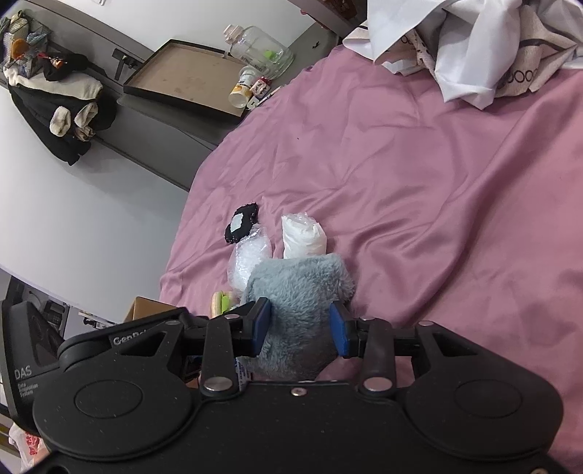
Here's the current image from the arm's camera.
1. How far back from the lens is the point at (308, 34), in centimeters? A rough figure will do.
70 centimeters.
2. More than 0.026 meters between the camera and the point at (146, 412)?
Yes.
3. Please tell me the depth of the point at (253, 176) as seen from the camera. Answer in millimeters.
421 millimeters.
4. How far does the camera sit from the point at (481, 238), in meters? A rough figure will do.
0.13 meters.
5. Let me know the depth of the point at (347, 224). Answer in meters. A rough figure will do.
0.22 meters.
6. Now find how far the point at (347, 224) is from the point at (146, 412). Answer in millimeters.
197 millimeters.
